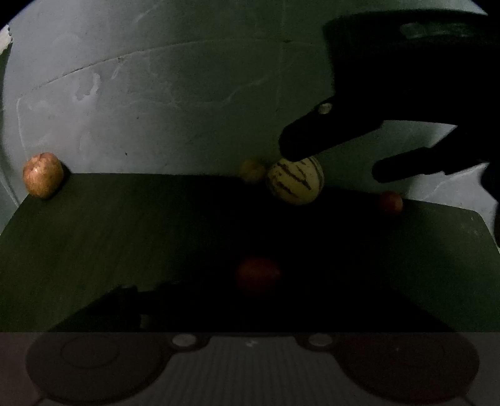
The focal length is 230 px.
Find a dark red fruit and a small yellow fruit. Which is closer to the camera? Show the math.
Dark red fruit: at (258, 275), depth ≈ 13.8 cm
Small yellow fruit: at (252, 170), depth ≈ 21.7 cm
Compare the depths: 13.8 < 21.7
Closer to the camera: dark red fruit
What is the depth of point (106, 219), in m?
0.20
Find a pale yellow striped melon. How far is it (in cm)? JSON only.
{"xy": [295, 181], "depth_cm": 18.6}
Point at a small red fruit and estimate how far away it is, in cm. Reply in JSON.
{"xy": [391, 202], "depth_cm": 19.6}
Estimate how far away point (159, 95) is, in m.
0.18
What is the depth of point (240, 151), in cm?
22.6
